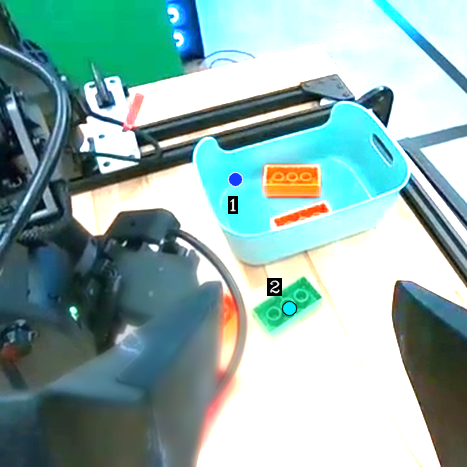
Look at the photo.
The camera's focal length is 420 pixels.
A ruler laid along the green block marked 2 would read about 6.7 centimeters.
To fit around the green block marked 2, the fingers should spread 3.7 centimeters.
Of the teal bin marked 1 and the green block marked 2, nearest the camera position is the green block.
